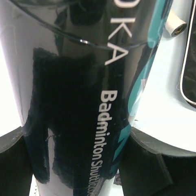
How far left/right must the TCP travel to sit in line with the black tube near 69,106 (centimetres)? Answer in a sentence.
Seen from the wrist camera, the black tube near 69,106 is offset from the fingertips by 0.2 cm left.
